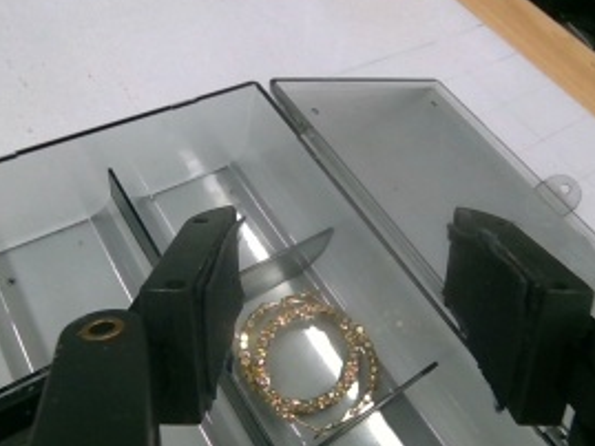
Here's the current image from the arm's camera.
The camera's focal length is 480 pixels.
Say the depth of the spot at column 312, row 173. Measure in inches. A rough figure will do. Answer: 7 inches
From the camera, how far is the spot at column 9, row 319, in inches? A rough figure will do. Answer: 6 inches
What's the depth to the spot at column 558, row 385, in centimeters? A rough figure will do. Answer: 7 centimeters
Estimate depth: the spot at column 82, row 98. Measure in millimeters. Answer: 224 millimeters
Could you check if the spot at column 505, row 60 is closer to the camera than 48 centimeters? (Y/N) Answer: Y
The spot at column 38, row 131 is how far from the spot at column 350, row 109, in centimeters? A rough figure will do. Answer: 15 centimeters
